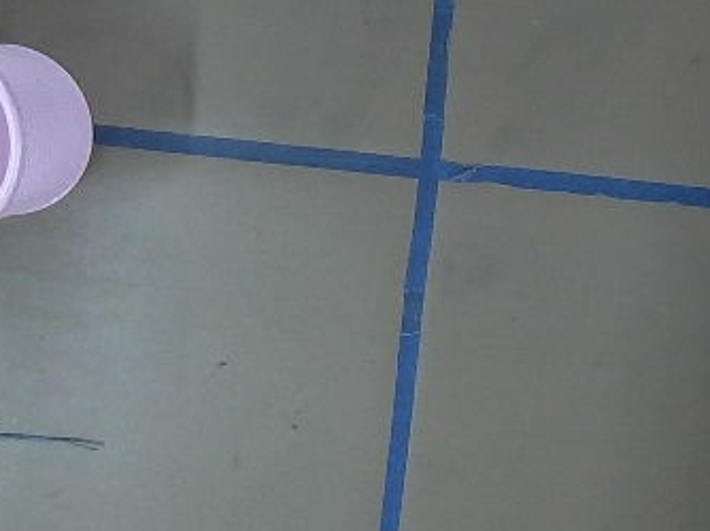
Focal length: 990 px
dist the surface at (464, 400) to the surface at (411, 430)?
About 31 mm.
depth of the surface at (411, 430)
About 507 mm.
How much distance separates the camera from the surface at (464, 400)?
About 501 mm.
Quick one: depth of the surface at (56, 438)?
About 527 mm.
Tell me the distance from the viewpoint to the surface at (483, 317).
About 492 mm.
